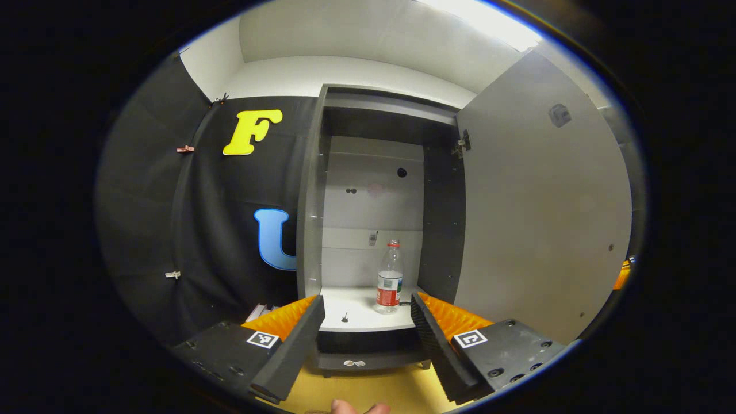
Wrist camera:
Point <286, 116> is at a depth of 0.778 metres.
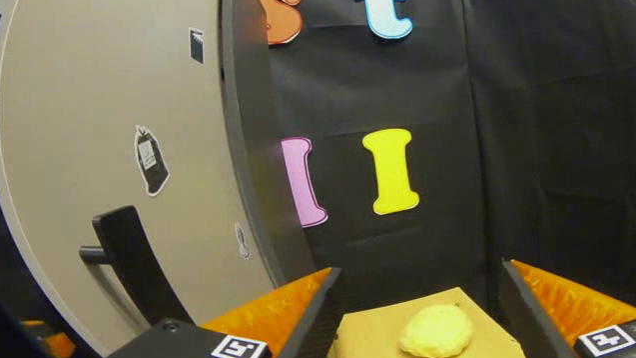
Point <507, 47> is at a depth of 0.781 metres.
